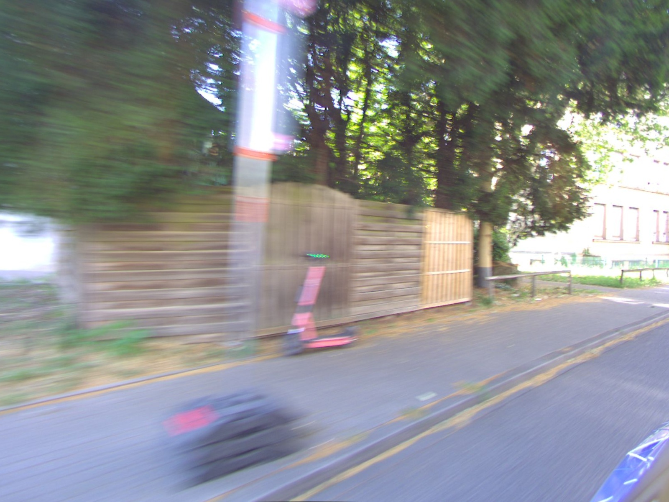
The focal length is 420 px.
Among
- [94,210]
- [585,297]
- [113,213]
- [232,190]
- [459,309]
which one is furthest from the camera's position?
[585,297]

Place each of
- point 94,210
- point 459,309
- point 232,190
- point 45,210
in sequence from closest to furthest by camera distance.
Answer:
point 45,210
point 94,210
point 232,190
point 459,309

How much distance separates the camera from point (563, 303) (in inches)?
392

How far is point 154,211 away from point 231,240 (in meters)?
0.93

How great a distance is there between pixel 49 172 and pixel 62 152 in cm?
20

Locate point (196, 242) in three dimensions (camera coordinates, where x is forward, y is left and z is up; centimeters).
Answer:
(482, 163, 10)

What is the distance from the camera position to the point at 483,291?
408 inches

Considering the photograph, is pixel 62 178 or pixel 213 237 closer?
pixel 62 178

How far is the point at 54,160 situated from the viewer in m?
3.45

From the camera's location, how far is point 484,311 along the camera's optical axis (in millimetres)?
8432

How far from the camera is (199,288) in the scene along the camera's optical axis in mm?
4822

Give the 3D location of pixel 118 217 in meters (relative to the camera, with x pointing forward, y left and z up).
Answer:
(4.28, 2.31, 0.35)

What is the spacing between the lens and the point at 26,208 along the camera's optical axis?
3.28 m

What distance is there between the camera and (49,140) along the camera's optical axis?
345 centimetres

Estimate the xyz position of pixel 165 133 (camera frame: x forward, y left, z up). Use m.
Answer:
(4.05, 1.70, 1.13)

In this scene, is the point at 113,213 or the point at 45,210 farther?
the point at 113,213

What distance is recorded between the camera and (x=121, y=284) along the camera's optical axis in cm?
452

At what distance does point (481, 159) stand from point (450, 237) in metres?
2.04

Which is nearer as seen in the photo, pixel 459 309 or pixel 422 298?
pixel 422 298

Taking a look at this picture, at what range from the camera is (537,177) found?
10579 millimetres

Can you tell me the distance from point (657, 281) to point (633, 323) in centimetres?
1102

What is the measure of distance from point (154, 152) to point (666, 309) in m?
11.5

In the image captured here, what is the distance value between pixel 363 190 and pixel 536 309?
4728mm
